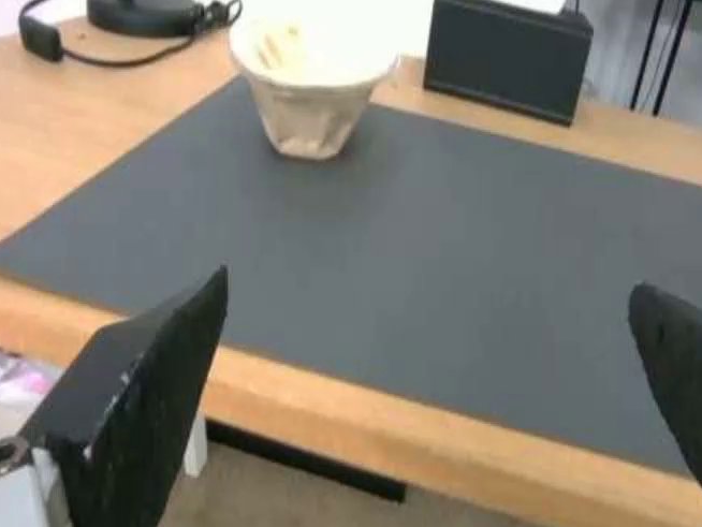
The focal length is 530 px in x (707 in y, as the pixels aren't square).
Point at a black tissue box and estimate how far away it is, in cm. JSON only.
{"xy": [507, 56], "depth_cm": 64.5}
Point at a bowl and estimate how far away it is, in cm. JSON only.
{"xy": [310, 123], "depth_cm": 41.1}
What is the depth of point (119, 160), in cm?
39.0
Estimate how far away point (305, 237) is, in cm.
36.1
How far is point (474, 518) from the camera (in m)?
1.313
